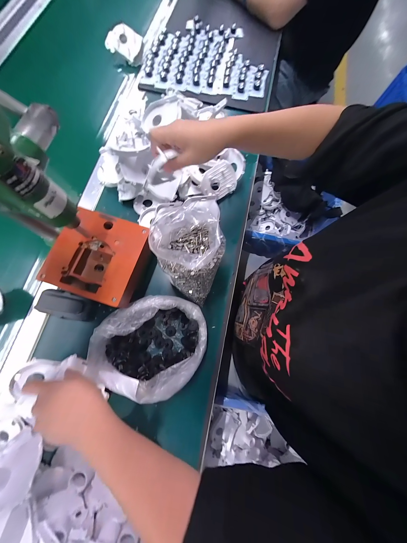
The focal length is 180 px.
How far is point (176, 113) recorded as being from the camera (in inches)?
13.77

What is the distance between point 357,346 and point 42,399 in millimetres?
378

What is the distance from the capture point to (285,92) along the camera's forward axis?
2.577ft

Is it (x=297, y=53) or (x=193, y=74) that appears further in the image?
(x=297, y=53)

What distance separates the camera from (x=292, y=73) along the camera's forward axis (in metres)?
0.729

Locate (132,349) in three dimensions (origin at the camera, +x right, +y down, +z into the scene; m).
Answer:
(-0.134, 0.147, 0.341)

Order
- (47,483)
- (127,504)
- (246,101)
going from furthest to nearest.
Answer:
(246,101)
(47,483)
(127,504)

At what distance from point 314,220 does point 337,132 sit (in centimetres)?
45.9

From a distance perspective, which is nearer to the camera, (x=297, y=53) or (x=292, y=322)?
(x=292, y=322)

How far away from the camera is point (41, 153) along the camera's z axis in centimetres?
19.5

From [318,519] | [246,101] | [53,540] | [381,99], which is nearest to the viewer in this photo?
[318,519]

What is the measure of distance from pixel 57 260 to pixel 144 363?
239mm

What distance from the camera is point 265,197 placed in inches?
30.54

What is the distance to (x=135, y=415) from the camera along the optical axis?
0.317 m

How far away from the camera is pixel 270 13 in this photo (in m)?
0.605

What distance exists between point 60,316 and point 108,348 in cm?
11.0

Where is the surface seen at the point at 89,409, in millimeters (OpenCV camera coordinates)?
(-146, 176, 231)

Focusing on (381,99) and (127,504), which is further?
(381,99)

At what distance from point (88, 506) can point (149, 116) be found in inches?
26.83

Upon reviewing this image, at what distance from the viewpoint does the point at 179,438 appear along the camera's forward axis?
316 millimetres

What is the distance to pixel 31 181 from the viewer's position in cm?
16.9

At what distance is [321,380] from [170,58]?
82.0 centimetres

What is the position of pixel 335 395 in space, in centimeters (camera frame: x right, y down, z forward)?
(12.4, 11.7, 17.1)
